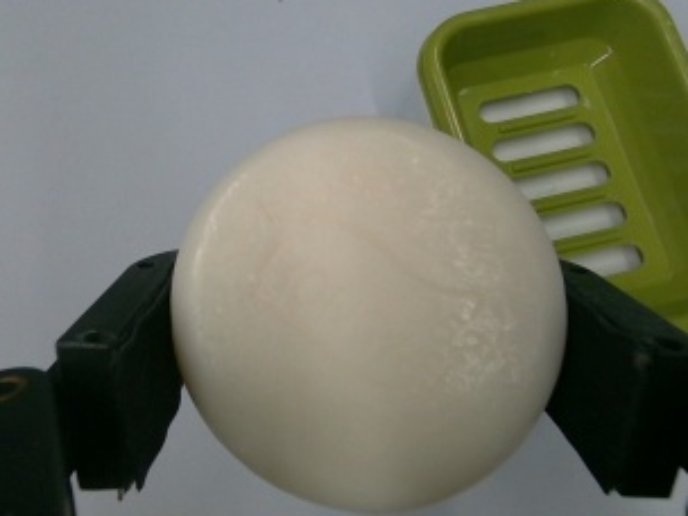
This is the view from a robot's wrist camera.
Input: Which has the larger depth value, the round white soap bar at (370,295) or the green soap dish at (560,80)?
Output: The green soap dish sits farther back.
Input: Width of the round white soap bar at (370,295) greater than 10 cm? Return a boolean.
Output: False
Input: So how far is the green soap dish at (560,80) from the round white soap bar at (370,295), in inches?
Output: Just about 6.9 in.
